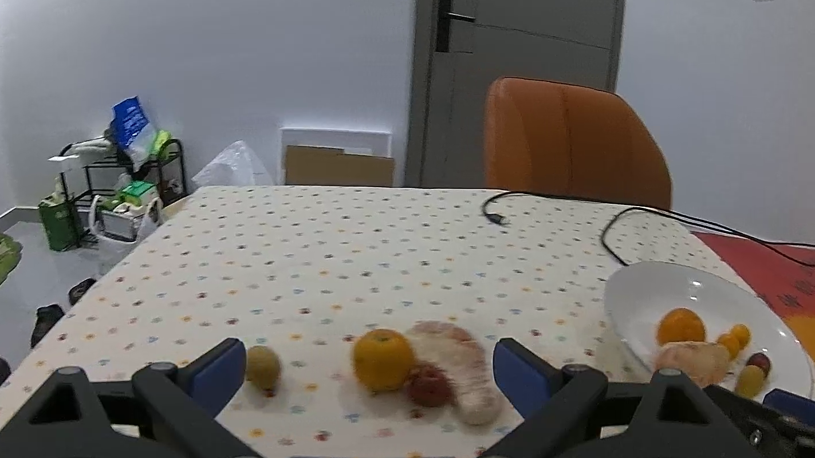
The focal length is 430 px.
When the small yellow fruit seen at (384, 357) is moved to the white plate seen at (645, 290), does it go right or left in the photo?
right

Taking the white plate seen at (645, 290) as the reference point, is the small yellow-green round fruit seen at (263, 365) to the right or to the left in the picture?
left

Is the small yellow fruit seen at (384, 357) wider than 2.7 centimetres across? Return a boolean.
true

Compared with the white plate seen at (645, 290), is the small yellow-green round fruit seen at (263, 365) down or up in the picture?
down

